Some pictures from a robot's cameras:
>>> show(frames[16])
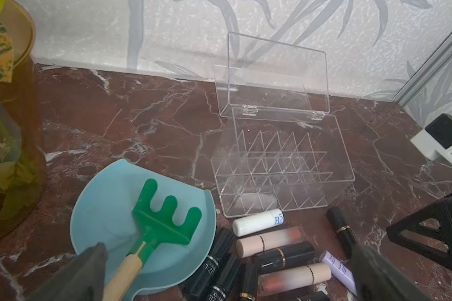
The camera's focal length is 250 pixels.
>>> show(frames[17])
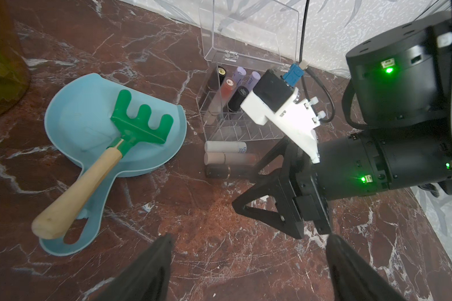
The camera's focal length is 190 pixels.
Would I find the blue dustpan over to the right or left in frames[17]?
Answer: left
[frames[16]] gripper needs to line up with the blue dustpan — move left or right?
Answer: left
